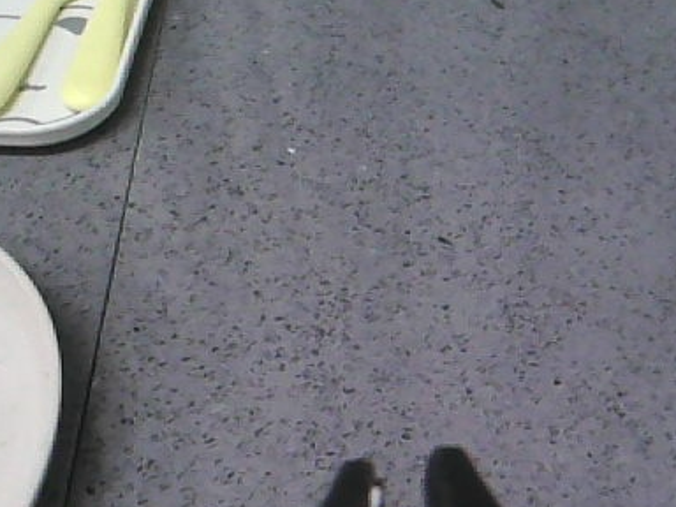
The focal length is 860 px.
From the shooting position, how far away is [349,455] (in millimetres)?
272

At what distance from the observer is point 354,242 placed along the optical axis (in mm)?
337

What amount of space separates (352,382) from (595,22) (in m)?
0.259

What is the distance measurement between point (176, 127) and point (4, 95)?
73mm

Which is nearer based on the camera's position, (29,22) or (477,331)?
(477,331)

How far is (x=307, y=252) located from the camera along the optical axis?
0.333 meters

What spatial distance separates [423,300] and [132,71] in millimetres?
188

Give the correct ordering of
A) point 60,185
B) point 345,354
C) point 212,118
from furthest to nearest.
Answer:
point 212,118 > point 60,185 > point 345,354

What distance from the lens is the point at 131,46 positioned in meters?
0.399

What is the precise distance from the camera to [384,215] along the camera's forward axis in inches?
13.68

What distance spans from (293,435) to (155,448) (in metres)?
0.043

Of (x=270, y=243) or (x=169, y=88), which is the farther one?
(x=169, y=88)

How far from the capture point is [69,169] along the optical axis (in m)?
0.366

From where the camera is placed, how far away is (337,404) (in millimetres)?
285

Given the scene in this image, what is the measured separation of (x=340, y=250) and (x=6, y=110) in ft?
0.536

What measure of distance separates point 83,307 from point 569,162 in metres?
0.206

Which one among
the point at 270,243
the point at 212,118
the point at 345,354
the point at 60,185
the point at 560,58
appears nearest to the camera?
the point at 345,354

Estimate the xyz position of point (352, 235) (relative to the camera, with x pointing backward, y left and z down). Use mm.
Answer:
(-340, -6, -7)

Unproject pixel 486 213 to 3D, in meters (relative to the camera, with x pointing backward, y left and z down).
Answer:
(-0.348, -0.060, -0.016)

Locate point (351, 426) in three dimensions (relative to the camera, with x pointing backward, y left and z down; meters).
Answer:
(-0.279, -0.004, 0.056)

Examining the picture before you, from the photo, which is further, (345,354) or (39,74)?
(39,74)

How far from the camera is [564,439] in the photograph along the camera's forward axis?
0.902ft

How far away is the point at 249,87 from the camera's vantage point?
406 millimetres
